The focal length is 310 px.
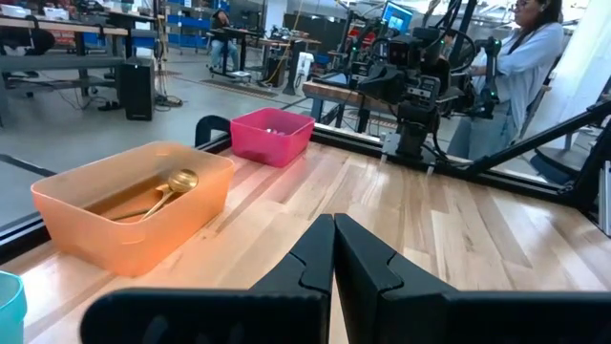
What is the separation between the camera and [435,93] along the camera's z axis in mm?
513

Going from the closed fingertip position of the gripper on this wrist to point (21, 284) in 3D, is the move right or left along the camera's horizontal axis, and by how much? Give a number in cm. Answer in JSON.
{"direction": "left", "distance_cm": 18.9}

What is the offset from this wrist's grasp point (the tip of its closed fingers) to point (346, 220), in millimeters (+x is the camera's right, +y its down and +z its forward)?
(2, -5, -10)

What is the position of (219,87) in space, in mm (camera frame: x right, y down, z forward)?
(-1478, -1457, 5151)

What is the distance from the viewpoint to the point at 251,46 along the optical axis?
5330 mm

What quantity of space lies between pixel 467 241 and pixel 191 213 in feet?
1.280

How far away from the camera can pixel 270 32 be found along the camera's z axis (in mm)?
5045

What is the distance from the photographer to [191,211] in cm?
34.5

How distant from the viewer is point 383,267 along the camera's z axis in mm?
67

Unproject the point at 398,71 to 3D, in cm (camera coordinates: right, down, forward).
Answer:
(16.2, -18.5, 55.0)

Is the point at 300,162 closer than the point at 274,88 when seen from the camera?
Yes

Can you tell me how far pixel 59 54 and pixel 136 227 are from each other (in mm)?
3834

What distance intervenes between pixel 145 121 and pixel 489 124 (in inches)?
127.38

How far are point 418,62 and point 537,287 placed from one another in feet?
1.313

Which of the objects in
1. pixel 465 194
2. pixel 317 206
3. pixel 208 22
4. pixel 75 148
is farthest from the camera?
pixel 208 22

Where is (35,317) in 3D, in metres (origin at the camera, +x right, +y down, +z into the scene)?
(-0.214, 0.112, 0.241)

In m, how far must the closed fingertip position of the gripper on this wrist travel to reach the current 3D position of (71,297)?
0.275

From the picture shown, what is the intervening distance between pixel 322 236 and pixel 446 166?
70.0cm

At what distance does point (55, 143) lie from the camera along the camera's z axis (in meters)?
2.557

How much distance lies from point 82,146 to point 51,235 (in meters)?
2.826

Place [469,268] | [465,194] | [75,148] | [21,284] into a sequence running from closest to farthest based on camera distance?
1. [21,284]
2. [469,268]
3. [465,194]
4. [75,148]

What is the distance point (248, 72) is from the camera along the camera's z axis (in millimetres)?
5530

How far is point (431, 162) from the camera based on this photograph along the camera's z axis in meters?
0.707

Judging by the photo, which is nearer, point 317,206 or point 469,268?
point 469,268

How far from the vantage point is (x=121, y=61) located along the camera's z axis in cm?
326.7

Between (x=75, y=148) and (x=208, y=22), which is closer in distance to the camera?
(x=75, y=148)

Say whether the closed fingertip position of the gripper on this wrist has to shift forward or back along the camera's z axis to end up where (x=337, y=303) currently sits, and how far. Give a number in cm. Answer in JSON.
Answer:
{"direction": "forward", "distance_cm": 19.7}
